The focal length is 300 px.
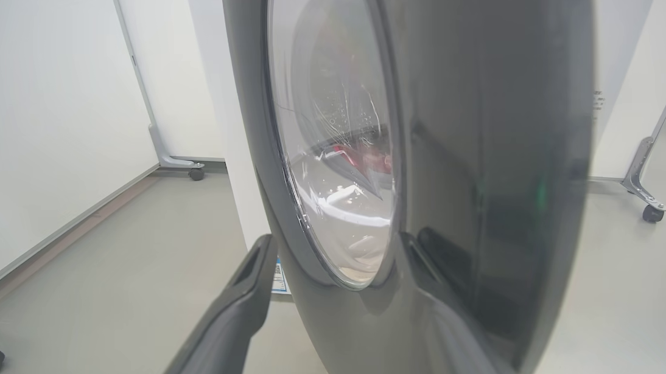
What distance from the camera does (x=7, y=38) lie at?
65.1cm

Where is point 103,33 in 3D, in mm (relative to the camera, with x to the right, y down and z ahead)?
(-671, -451, 872)

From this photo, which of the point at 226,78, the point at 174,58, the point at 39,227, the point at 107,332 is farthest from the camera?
the point at 174,58

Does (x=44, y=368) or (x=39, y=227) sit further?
(x=39, y=227)

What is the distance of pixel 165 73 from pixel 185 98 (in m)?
0.096

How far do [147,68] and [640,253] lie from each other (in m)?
1.564

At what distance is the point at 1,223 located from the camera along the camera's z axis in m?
0.668

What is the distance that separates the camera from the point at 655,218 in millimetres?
869

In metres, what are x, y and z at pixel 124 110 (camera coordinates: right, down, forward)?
(-0.678, -0.251, 0.969)

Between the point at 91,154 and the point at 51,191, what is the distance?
15.3cm

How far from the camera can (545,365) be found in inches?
19.85

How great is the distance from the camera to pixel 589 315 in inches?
23.51

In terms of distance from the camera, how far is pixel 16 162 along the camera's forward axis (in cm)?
69.3

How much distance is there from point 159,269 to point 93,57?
0.648 m

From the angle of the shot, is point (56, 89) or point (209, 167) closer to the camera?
point (56, 89)

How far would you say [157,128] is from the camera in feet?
3.577

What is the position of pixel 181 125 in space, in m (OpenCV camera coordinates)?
(-0.542, -0.221, 1.075)

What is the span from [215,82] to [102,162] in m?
0.720

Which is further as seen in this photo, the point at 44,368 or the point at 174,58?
the point at 174,58

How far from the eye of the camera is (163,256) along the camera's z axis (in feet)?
2.532

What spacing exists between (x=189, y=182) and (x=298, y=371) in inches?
34.27

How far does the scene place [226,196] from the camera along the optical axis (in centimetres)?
104.3

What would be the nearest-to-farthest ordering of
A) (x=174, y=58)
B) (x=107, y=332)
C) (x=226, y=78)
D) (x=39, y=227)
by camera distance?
(x=226, y=78)
(x=107, y=332)
(x=39, y=227)
(x=174, y=58)
